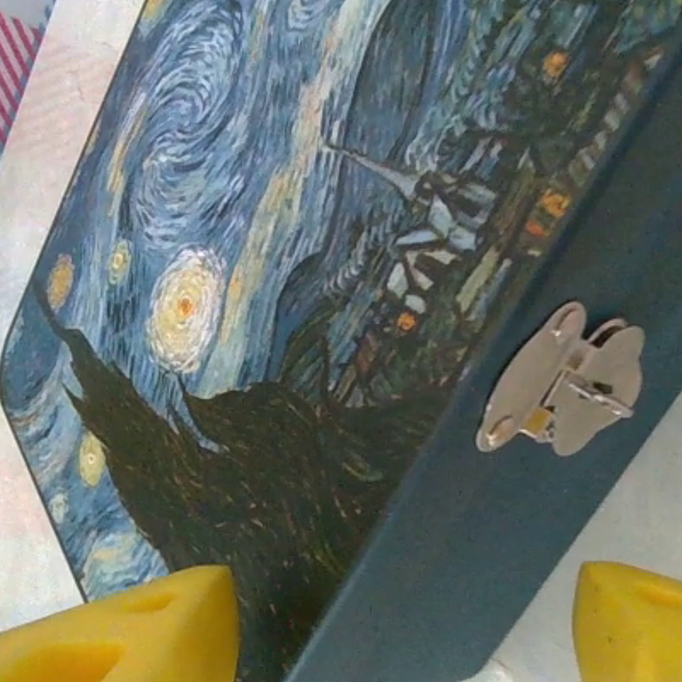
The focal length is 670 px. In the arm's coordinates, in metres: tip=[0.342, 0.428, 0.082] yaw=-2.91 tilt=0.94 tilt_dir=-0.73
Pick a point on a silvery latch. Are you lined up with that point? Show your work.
Silvery latch: pixel (568, 386)
Where the gripper would land if lowered straight down: (403, 599)
Offset right in the picture ≈ 0.021 m
Offset up in the picture ≈ 0.029 m
Picture right, in the arm's axes = (cos(yaw), sin(yaw)) = (cos(-2.91), sin(-2.91)) = (-0.973, -0.230)
Picture up, in the arm's axes = (-sin(yaw), cos(yaw)) = (0.230, -0.973)
Move = offset right × picture right + offset up × picture up = 0.021 × (-0.973, -0.230) + 0.029 × (0.230, -0.973) = (-0.014, -0.033) m
New position = tip + move = (0.342, 0.428) + (-0.014, -0.033) = (0.328, 0.395) m
Length of the move = √((-0.014)² + (-0.033)²) = 0.036 m
Lined up (within 0.02 m)? 0.036 ≥ 0.02, so no
